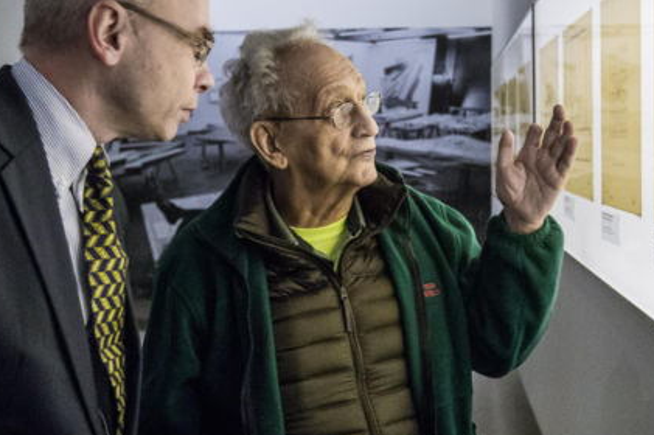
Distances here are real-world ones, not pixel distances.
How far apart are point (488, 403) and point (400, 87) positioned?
3225mm

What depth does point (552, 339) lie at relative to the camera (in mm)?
3699

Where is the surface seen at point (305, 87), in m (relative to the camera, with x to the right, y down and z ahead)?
(-0.05, -0.31, 1.79)

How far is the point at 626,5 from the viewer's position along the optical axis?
73.3 inches

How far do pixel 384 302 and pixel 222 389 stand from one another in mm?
384

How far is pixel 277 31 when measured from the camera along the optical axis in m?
1.84

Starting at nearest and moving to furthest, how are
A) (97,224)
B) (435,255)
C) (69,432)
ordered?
(69,432)
(97,224)
(435,255)

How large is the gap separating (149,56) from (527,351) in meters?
1.03

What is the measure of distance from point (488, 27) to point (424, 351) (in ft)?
18.6

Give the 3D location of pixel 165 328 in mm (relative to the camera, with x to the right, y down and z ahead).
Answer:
(-334, 235, 1623)

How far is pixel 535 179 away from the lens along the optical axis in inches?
60.3

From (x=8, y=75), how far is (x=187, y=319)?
0.58 metres

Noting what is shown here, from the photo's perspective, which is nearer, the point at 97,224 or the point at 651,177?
the point at 97,224

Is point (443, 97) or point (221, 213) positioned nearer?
point (221, 213)

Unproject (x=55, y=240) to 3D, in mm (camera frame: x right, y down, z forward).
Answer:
(-415, 35, 1216)

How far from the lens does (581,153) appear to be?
2.56 meters

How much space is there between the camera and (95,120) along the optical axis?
1418mm

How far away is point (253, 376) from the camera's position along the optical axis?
153 centimetres

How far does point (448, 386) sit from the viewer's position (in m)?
1.58

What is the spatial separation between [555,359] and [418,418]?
217cm

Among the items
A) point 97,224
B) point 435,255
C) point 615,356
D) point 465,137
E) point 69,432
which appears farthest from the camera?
point 465,137

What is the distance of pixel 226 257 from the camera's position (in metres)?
1.57

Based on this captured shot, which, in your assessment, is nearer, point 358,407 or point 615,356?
point 358,407
